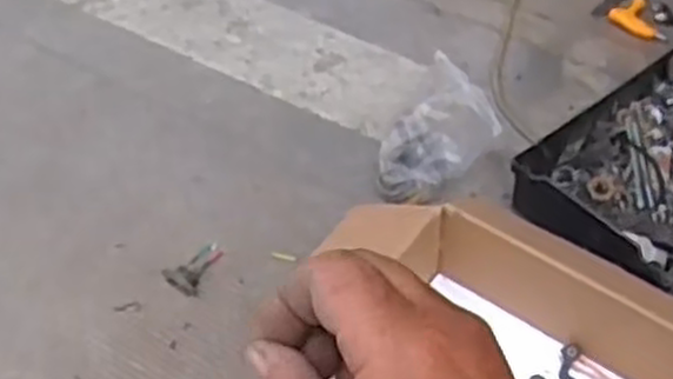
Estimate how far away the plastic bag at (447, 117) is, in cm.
104.9
